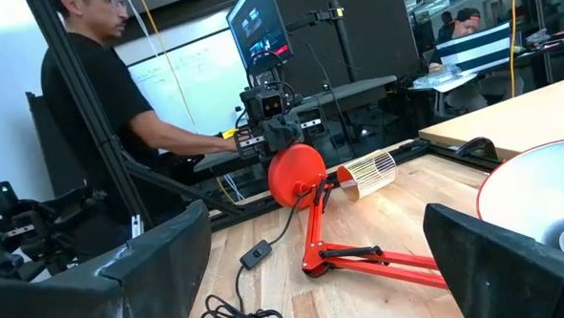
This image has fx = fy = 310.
**Please give distance of the surface at x=437, y=97 from the surface at x=517, y=120. Use cm.**
154.1

**Please give distance of the surface at x=227, y=312 from the surface at x=384, y=197. Use cm.**
36.9

**Please give distance of the surface at x=169, y=109 from the surface at x=538, y=65. Use cm.**
332.0

**What's nearer the camera in this picture, the surface at x=227, y=312 or the surface at x=126, y=180?**
surface at x=227, y=312

